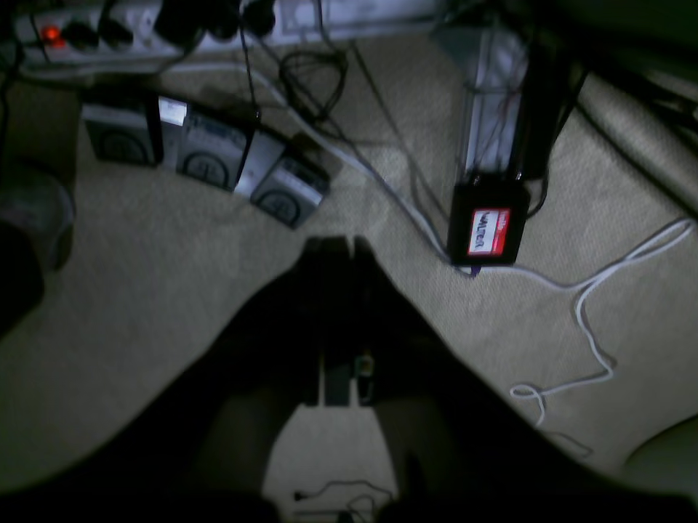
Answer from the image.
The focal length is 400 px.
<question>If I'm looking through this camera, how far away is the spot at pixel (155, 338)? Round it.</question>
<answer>78 cm</answer>
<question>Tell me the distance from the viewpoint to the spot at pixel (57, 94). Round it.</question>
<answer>52 cm</answer>
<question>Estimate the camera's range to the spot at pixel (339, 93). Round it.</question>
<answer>51 cm</answer>
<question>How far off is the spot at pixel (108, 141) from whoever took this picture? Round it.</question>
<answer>51 cm</answer>
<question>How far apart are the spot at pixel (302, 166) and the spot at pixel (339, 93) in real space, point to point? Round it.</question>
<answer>11 cm</answer>
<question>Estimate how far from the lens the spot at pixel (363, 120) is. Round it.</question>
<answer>53 cm</answer>
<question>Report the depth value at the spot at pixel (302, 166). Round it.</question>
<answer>55 cm</answer>
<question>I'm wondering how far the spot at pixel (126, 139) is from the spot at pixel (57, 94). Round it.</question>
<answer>12 cm</answer>
